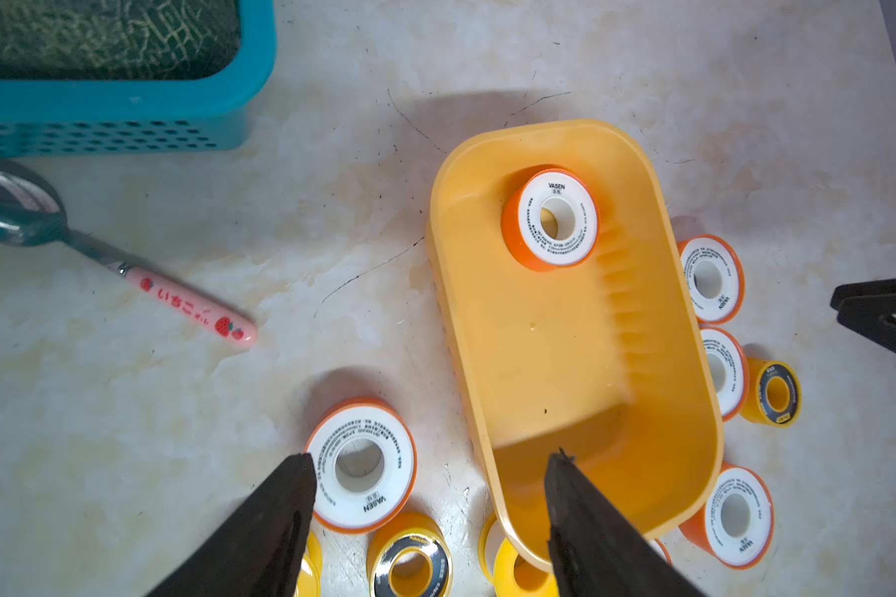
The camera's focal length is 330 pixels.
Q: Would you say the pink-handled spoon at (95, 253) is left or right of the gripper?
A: In this image, the pink-handled spoon at (95, 253) sits on the gripper's left.
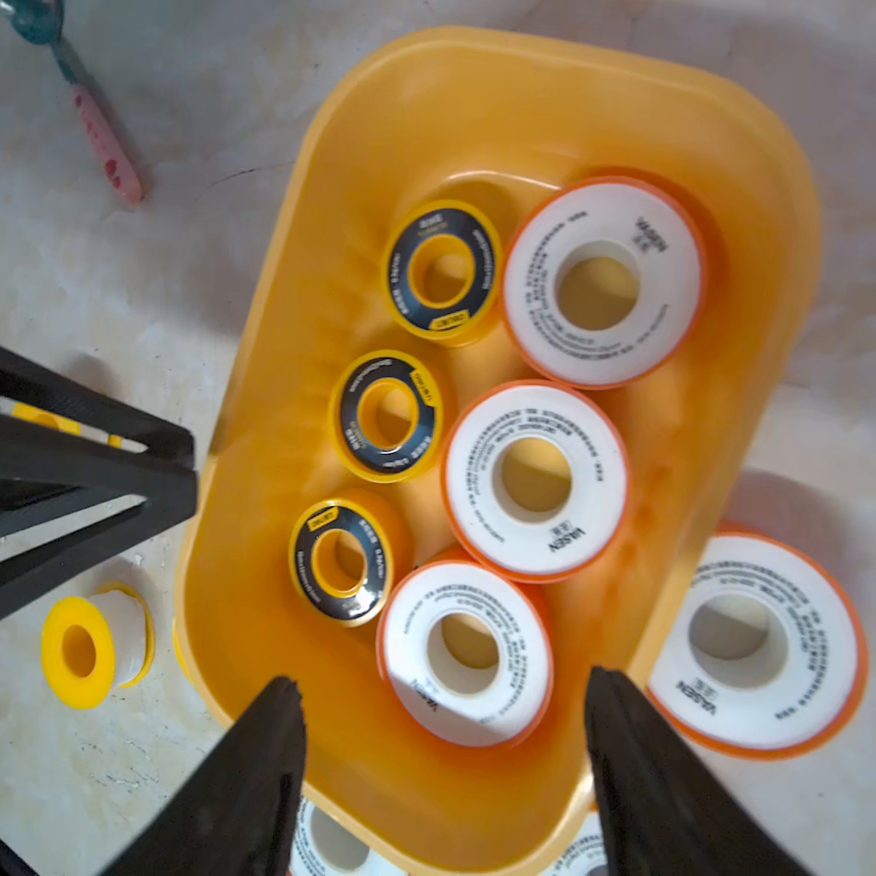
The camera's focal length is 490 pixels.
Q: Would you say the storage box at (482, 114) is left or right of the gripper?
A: In this image, the storage box at (482, 114) sits on the gripper's right.
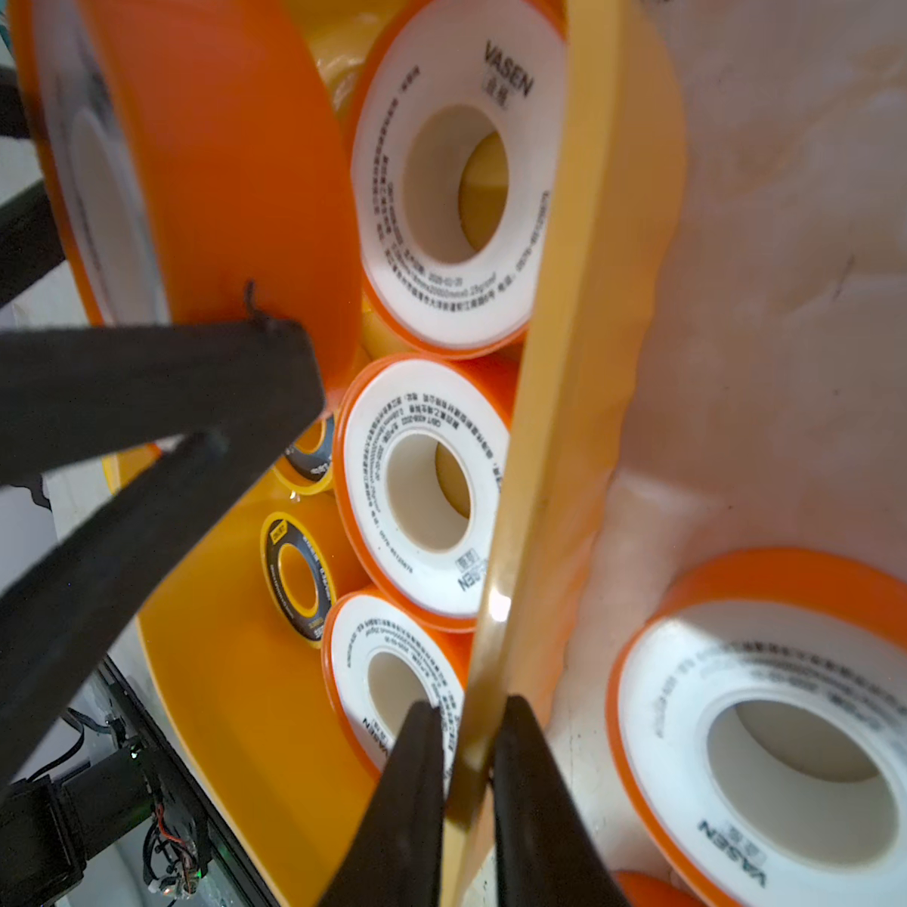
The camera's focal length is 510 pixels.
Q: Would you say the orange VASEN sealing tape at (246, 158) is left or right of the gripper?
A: In this image, the orange VASEN sealing tape at (246, 158) sits on the gripper's left.
